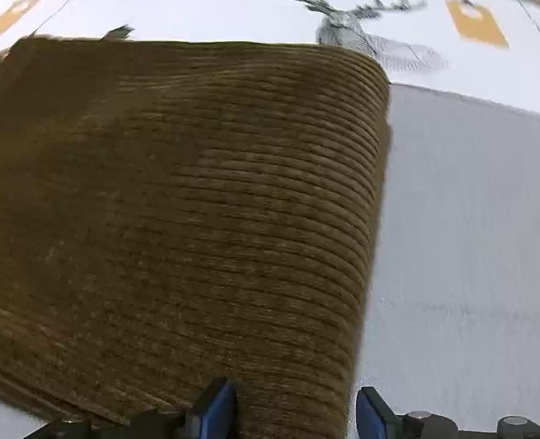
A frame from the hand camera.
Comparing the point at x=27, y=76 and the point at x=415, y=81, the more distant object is the point at x=415, y=81.
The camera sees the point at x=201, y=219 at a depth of 19.5 centimetres.
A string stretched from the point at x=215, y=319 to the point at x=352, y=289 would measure 5.8 centimetres.
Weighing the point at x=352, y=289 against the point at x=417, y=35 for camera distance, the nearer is the point at x=352, y=289.
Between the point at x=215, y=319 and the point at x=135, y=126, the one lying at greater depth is the point at x=135, y=126.
